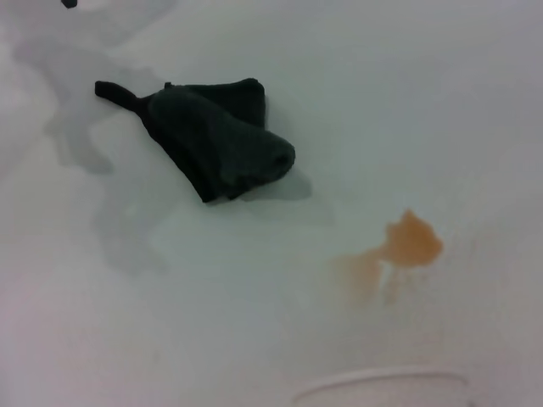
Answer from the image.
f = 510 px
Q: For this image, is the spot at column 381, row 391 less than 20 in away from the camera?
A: yes
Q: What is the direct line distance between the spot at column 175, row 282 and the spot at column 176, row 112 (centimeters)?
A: roughly 11.9 cm
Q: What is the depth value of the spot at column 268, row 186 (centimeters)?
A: roughly 32.4 cm
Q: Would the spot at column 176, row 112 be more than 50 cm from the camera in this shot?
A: no
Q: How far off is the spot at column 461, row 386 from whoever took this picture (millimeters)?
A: roughly 244 mm
